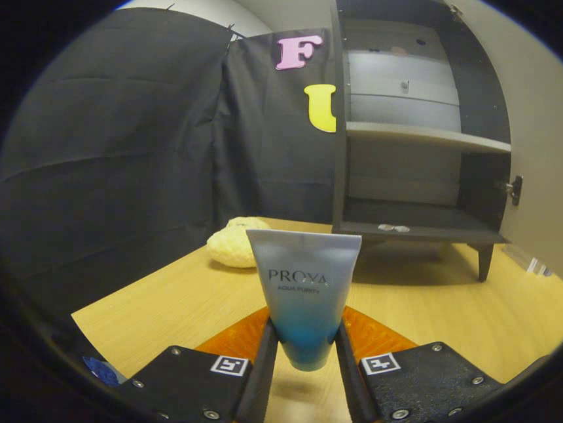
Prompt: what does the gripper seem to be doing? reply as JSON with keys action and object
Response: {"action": "holding", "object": "cosmetic tube"}

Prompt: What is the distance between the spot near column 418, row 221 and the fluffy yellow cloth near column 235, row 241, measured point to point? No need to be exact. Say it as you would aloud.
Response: thirty-eight centimetres

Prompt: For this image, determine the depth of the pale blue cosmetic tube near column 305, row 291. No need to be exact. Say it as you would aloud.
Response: nine centimetres

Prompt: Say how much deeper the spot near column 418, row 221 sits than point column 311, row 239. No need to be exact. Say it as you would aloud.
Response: twenty-nine centimetres

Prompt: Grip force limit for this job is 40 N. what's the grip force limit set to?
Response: 40 N

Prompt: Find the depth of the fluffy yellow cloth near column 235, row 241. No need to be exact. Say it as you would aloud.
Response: forty-three centimetres

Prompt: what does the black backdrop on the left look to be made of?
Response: creased black fabric

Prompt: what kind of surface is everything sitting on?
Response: It's a light, wood-look tabletop or board with dark fabric hung behind it.

